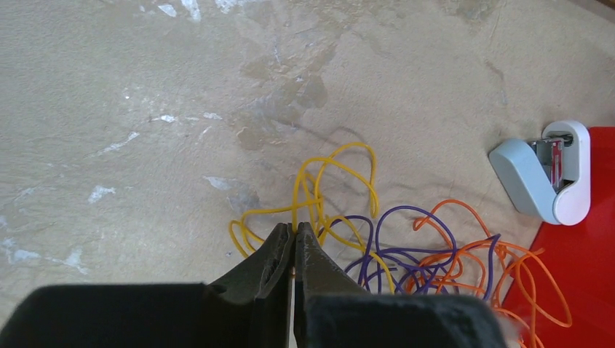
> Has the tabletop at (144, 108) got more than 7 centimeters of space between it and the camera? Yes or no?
Yes.
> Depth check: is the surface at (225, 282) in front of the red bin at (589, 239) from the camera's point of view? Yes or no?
Yes.
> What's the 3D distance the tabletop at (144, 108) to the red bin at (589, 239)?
27.1 centimeters.
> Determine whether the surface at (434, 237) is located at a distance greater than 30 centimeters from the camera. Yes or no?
No.
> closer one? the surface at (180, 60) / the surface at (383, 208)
The surface at (180, 60).
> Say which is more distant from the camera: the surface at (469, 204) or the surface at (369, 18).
The surface at (469, 204).
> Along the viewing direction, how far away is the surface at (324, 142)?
18.2 centimeters.
